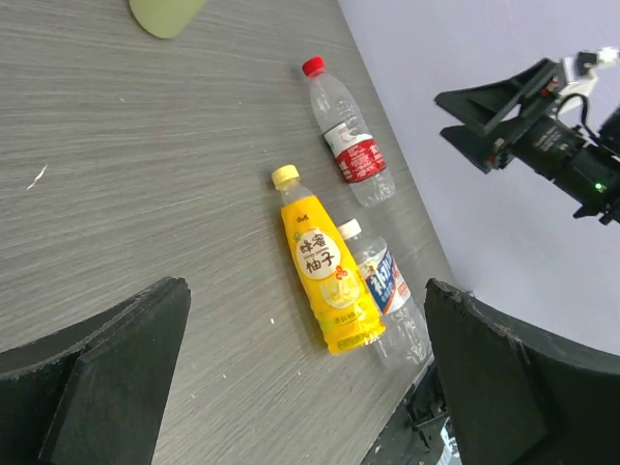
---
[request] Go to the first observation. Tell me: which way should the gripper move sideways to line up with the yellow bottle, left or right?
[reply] left
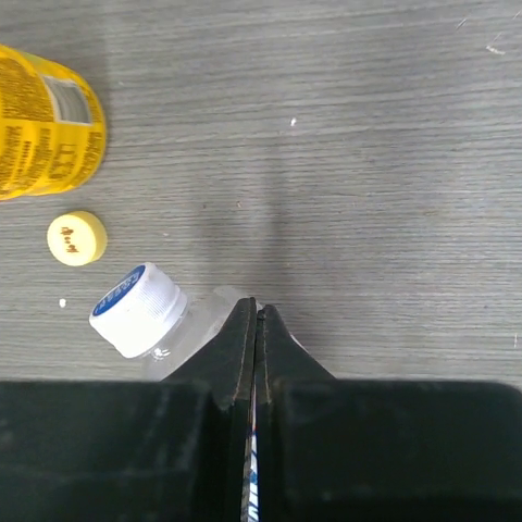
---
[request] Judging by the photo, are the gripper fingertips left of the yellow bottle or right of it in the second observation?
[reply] right
